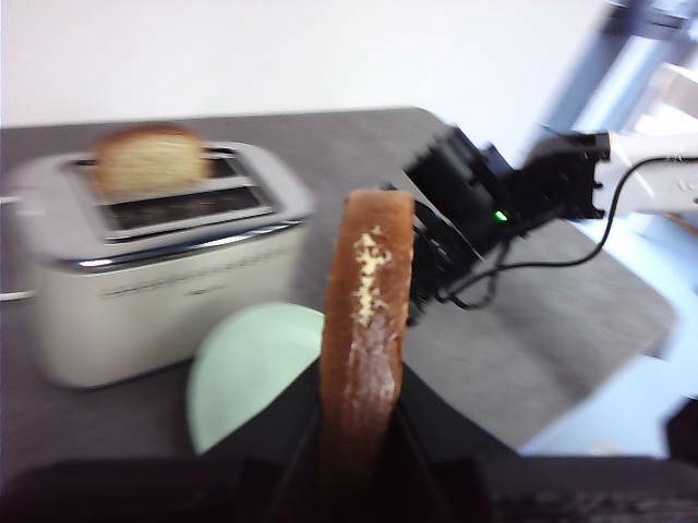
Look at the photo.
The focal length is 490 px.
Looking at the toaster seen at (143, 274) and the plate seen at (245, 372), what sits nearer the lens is the toaster.
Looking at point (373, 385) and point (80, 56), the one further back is point (80, 56).
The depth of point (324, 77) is 1070 mm.
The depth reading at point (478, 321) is 721 mm.
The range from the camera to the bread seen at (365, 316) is 92 mm.
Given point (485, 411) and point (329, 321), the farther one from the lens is point (485, 411).
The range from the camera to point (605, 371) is 722 mm.
